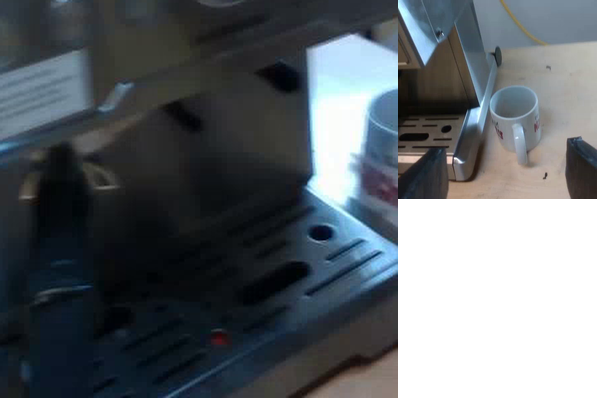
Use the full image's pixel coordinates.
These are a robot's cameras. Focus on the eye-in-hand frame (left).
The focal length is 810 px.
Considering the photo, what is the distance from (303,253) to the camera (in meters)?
0.51

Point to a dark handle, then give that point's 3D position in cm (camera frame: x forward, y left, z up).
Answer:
[60,276], at (28.6, 4.9, -2.7)

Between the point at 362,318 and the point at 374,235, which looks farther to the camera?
the point at 374,235

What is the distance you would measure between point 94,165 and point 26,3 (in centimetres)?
12.8

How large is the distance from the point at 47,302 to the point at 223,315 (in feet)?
0.67

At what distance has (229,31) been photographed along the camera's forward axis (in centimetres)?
33.6

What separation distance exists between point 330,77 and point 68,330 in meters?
0.62

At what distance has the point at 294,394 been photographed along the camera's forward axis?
49.1 cm

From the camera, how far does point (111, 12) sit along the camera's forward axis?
0.973 ft

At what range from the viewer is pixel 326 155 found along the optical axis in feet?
2.33

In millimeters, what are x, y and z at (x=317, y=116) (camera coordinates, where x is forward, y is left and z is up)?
(767, -112, 78)

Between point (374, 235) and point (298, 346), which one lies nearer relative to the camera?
point (298, 346)

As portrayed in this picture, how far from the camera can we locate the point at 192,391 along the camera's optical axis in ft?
1.39

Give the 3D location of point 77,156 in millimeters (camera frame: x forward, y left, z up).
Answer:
(348, 52, 18)

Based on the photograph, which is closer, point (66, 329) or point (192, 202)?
point (66, 329)

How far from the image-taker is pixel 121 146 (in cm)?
46.7

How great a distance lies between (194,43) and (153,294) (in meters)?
0.20

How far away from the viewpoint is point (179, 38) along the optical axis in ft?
1.05
